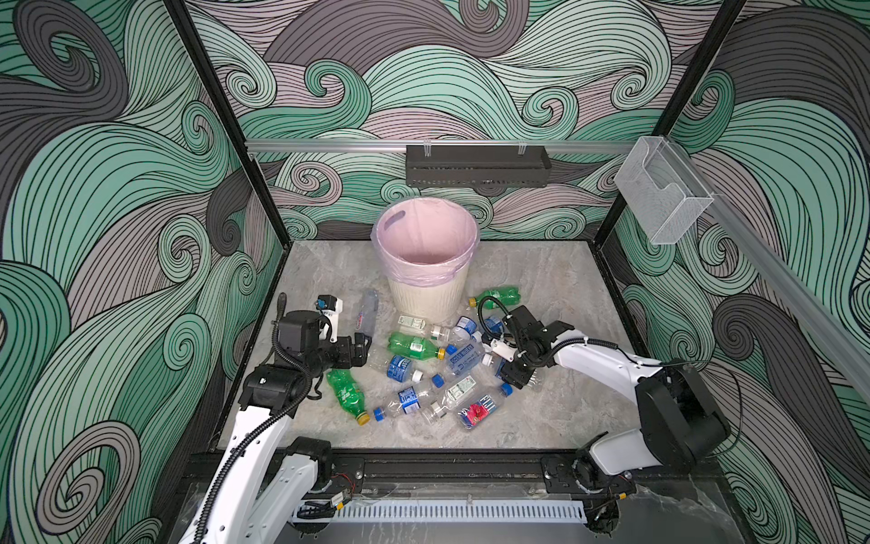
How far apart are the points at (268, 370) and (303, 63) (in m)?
0.738
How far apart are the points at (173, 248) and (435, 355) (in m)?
0.674
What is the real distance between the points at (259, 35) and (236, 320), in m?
0.749
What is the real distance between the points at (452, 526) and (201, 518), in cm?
50.5
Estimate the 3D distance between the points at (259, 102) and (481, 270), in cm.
82.9
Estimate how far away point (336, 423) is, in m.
0.828
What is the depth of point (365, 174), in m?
1.065
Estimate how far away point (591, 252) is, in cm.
120.6
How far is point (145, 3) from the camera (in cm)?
66.2
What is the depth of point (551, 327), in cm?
66.5
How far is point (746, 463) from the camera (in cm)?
70.6
